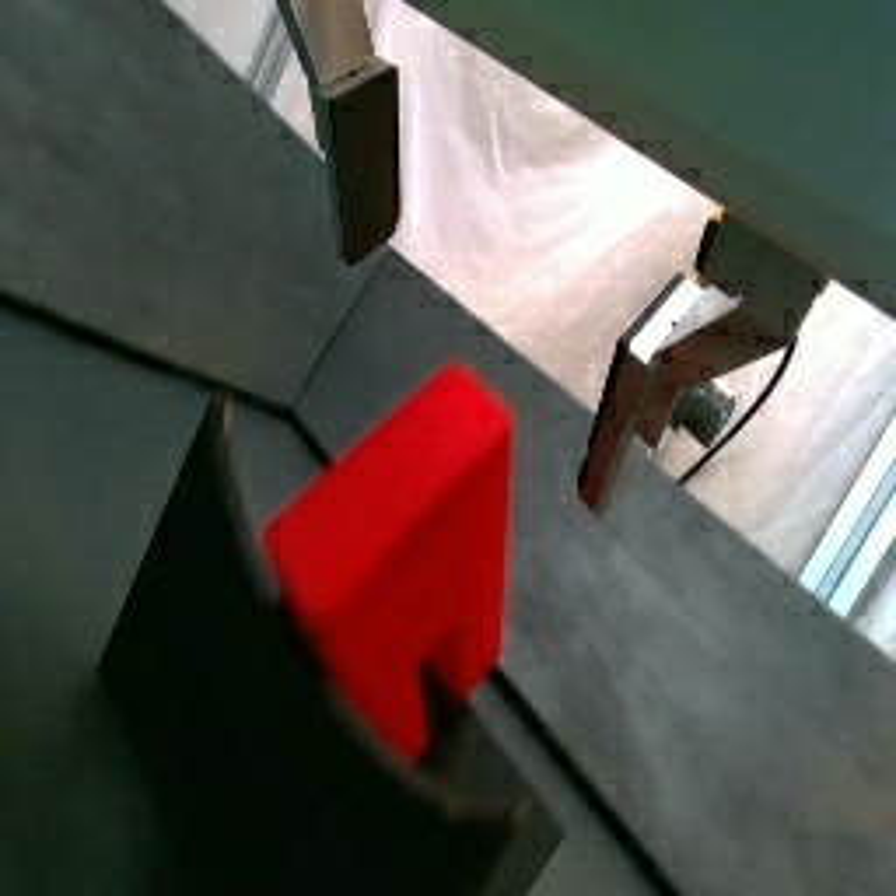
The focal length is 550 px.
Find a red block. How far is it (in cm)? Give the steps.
Position in the image: (393, 565)
Opposite edges: (322, 658), (507, 491)
Size in pixels = sqrt((507 - 322)^2 + (658 - 491)^2) = 249 px
Real size ≈ 6.1 cm
Distance = focal length * real size / size in pixels = 550 * 6.1 / 249 = 13.5 cm
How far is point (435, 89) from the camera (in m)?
0.76
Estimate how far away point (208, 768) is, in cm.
14.1
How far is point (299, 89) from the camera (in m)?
0.88
